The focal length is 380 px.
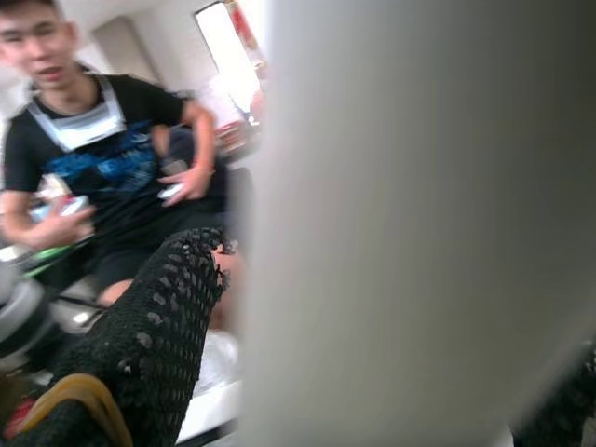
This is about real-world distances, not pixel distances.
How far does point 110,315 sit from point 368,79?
0.063m

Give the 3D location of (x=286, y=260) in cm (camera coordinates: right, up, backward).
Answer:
(-0.2, -0.7, -6.5)

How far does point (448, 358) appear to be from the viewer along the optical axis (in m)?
0.064

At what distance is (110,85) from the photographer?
39.62 inches

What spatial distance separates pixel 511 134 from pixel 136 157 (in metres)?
1.139

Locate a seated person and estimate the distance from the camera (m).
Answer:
(102,176), 1.058 m

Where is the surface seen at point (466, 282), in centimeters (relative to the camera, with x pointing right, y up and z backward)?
(2.8, -1.1, -6.3)

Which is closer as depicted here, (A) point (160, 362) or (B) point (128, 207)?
(A) point (160, 362)

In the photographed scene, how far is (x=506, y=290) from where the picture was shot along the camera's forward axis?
0.226 feet

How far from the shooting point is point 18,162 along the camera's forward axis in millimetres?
958

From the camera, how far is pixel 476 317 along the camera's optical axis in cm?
6.1

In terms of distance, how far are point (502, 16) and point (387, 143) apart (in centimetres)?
2.7

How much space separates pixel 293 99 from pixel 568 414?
2.87 inches

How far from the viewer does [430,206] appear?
0.219 feet

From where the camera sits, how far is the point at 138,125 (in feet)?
3.453

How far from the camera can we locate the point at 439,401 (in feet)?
0.231

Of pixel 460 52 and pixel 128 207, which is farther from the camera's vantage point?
pixel 128 207
